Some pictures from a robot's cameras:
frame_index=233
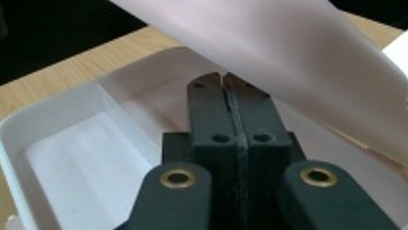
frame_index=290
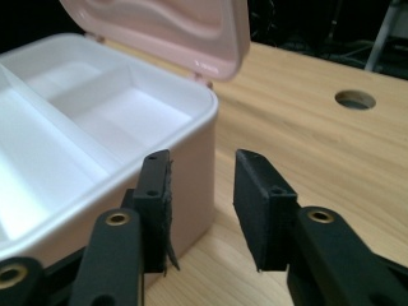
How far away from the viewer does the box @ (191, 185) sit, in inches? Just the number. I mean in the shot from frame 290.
7.7

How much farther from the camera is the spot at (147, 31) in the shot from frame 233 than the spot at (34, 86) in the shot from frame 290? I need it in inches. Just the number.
16.1

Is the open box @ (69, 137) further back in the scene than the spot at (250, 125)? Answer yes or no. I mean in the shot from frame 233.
yes

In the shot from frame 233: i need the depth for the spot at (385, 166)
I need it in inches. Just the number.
8.2

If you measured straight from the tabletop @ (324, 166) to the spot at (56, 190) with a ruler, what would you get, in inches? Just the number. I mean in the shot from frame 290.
10.3

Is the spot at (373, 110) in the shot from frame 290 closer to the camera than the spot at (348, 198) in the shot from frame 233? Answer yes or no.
no

